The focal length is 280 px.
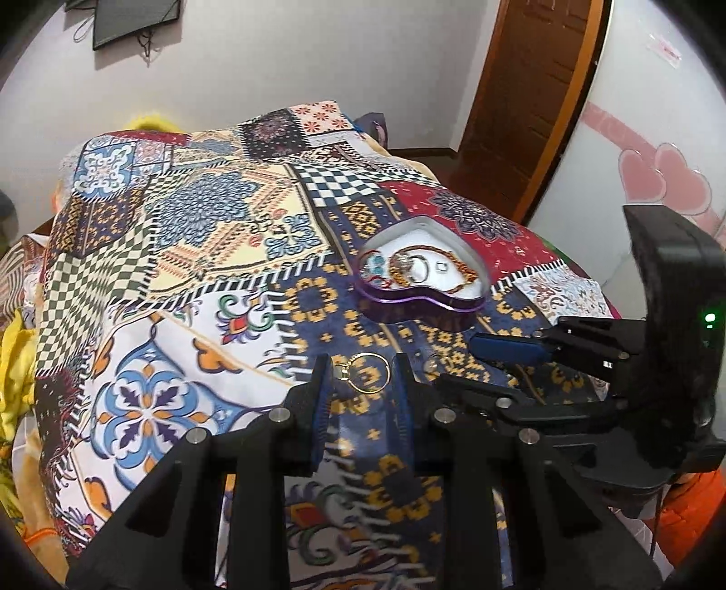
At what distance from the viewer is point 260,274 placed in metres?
0.219

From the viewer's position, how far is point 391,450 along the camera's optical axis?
0.454 ft

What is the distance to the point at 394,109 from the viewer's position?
1474 millimetres

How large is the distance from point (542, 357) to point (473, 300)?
6.0 centimetres

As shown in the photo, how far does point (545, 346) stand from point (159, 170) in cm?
59.0

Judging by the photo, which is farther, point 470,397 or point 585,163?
point 585,163

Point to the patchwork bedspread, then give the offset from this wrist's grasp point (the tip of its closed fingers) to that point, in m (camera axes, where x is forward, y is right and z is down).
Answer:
[191, 254], offset (0.088, -0.157, -0.069)

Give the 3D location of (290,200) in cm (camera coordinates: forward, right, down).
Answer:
(27.5, -7.7, -9.6)

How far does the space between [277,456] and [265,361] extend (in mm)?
113

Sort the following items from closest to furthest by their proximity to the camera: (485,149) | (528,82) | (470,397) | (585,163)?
(470,397)
(585,163)
(528,82)
(485,149)

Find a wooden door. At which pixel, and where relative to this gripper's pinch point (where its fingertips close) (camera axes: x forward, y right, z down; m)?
(527, 91), offset (1.065, 1.042, -1.318)

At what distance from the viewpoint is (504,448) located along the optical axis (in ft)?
0.211

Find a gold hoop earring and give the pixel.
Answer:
(369, 372)

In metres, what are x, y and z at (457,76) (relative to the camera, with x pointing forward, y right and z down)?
(1.441, 0.661, -1.521)

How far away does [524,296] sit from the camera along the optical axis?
212mm

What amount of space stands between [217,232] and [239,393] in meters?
0.157

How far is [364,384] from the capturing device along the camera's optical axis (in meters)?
0.166

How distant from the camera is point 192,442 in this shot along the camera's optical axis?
0.060 meters

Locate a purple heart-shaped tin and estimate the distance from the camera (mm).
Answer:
[411,307], 189 mm

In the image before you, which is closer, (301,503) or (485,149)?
(301,503)

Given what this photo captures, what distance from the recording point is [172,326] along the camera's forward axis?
6.64 inches
